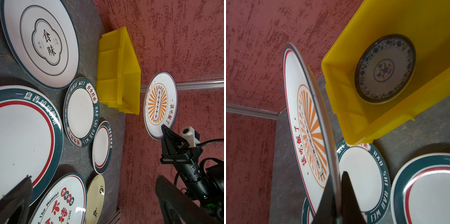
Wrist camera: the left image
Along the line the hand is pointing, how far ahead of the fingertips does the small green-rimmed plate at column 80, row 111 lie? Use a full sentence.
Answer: The gripper's remaining advance to be level with the small green-rimmed plate at column 80, row 111 is 10.2 in.
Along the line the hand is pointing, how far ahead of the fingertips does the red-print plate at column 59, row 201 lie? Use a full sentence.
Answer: The gripper's remaining advance to be level with the red-print plate at column 59, row 201 is 4.3 in.
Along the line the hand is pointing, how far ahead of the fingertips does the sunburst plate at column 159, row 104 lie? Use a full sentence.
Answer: The gripper's remaining advance to be level with the sunburst plate at column 159, row 104 is 10.8 in.
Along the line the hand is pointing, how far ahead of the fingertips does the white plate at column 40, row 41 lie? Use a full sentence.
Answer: The gripper's remaining advance to be level with the white plate at column 40, row 41 is 8.1 in.
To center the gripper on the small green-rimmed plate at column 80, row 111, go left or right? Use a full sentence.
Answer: Measured against the claw, the small green-rimmed plate at column 80, row 111 lies left.
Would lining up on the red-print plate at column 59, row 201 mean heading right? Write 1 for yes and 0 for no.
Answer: 0
